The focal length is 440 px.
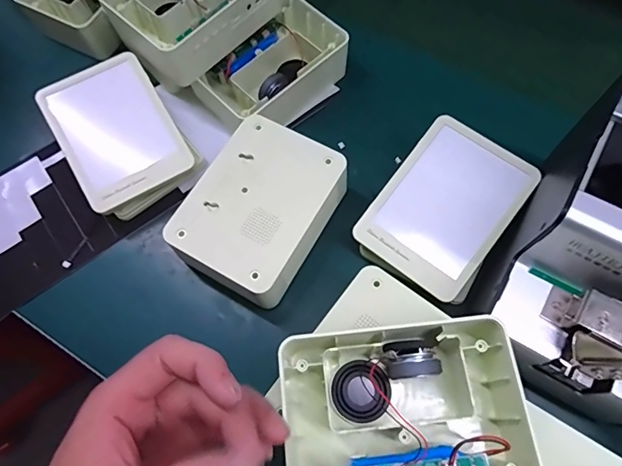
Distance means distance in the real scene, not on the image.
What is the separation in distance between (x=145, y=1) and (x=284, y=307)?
0.321m

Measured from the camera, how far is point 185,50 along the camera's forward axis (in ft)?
1.251

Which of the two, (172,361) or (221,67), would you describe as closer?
(172,361)

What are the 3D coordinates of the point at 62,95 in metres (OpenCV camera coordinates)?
(-0.235, -0.130, 0.415)

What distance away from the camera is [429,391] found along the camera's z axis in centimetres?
30.2

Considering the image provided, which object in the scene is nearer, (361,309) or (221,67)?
(361,309)

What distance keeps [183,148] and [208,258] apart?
115 mm

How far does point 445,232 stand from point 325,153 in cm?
12.1

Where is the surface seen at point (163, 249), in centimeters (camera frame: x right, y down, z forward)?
(-13.7, 1.5, 40.9)

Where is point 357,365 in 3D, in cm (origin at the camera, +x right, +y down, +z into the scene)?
(3.2, 9.1, 30.2)

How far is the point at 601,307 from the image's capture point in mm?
271

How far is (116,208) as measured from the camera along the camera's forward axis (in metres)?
0.402

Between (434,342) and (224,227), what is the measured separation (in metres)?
0.182

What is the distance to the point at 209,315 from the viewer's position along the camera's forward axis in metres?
0.389

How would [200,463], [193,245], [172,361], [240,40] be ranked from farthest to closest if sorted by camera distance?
[240,40], [193,245], [172,361], [200,463]

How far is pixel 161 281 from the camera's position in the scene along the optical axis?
0.401 meters

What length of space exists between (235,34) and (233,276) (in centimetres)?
23.2

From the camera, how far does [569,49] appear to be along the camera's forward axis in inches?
19.71

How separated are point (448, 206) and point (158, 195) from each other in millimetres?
267

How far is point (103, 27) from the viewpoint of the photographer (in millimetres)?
468

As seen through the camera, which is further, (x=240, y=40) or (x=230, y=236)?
(x=240, y=40)

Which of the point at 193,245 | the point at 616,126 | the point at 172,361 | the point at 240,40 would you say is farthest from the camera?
the point at 240,40

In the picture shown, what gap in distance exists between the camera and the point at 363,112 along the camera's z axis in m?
0.465
